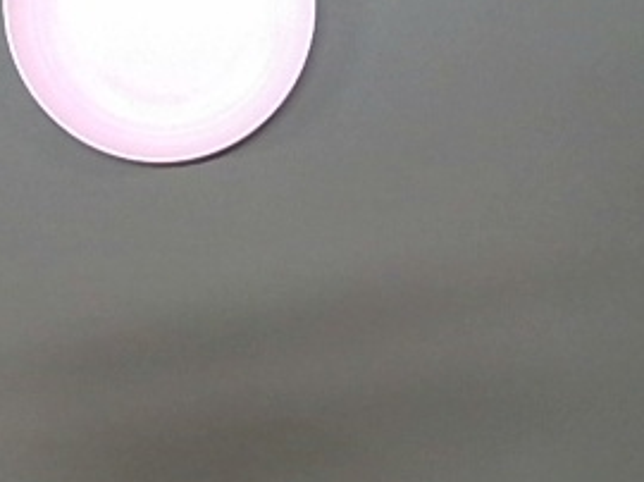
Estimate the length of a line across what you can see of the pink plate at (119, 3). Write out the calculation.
True span ≈ 19.6 cm
Opposite edges: (5, 3), (313, 3)
Apparent span = 313 - 5 = 308 px
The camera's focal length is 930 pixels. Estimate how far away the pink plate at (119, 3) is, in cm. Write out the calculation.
Distance = focal length * true span / apparent span = 930 * 19.6 / 308 = 59.2 cm
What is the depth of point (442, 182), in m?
0.615
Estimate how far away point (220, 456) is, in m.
0.645
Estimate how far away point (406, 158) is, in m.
0.614
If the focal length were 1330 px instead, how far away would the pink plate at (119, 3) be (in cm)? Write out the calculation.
Distance = focal length * true span / apparent span = 1330 * 19.6 / 308 = 84.6 cm
